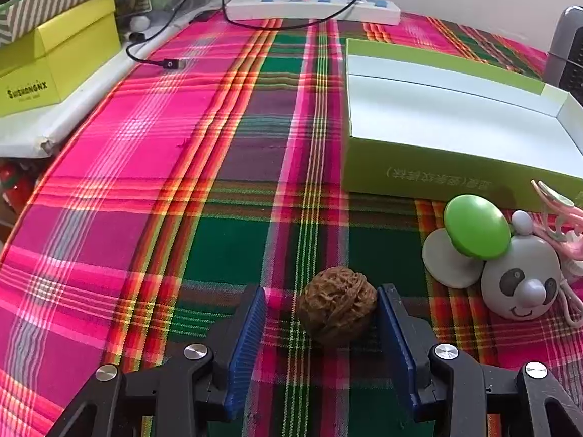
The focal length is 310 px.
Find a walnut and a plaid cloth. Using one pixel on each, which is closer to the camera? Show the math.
Walnut: at (336, 310), depth ≈ 10.4 cm
Plaid cloth: at (200, 193), depth ≈ 16.1 cm
Comparison: 10.4 < 16.1
Closer to the camera: walnut
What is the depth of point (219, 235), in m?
0.14
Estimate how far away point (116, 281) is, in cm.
12.4
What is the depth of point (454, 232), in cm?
11.6
